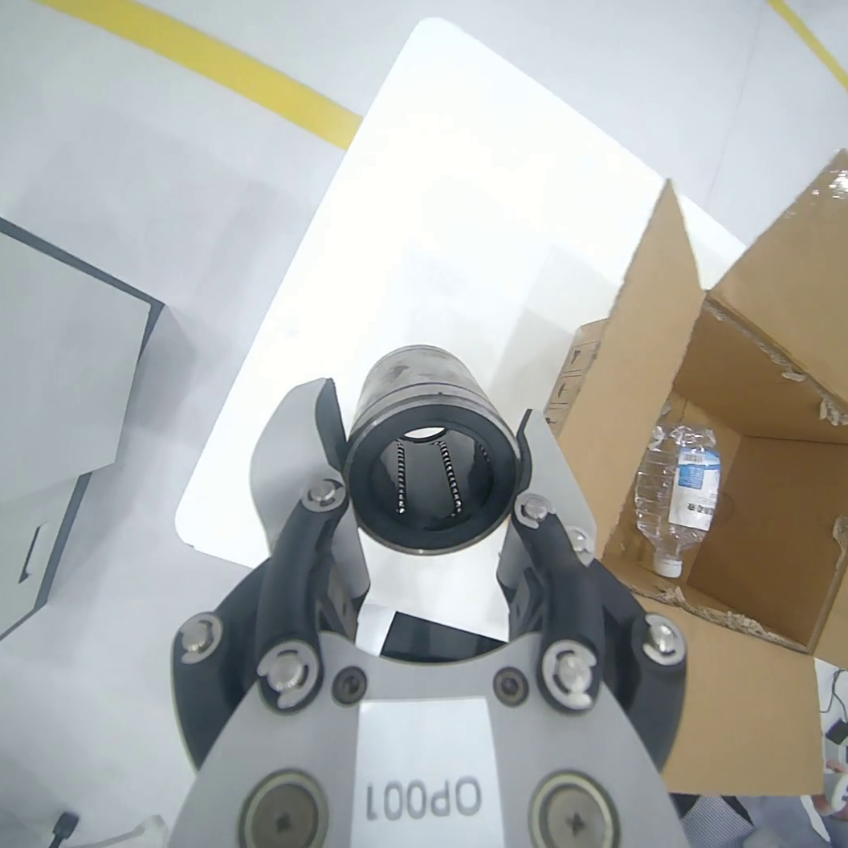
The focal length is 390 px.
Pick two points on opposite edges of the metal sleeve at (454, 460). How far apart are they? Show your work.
Physical span ≈ 4.8 cm
Edges: (350, 430), (520, 480)
Span in the image = √((520 − 350)² + (480 − 430)²) = 177 px
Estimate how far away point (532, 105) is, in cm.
41.1
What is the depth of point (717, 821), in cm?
66.4
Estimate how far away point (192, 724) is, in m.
0.060
